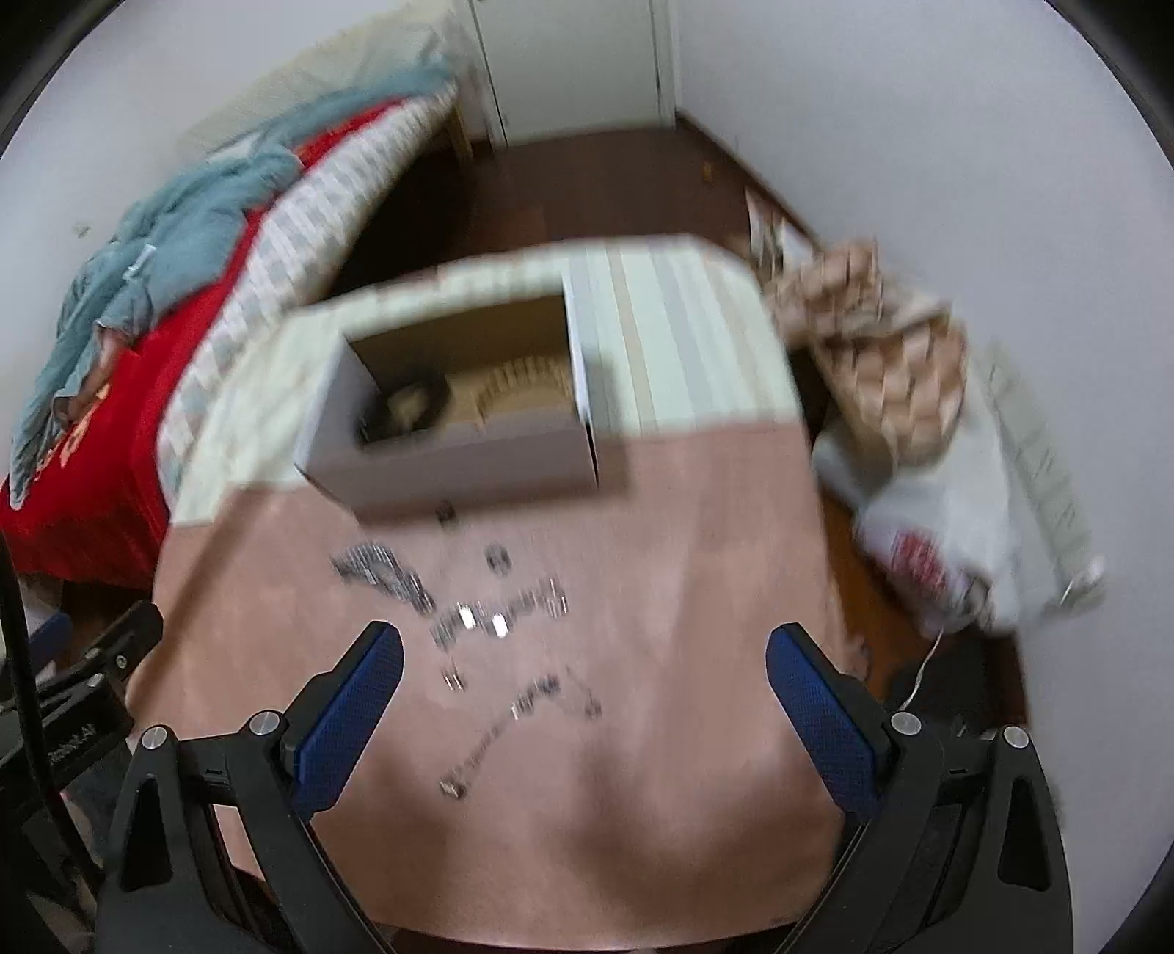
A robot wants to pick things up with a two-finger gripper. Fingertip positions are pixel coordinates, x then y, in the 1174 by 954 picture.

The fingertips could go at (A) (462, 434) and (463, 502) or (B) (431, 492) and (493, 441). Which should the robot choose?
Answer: A

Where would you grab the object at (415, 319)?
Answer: [[562, 400], [607, 396]]

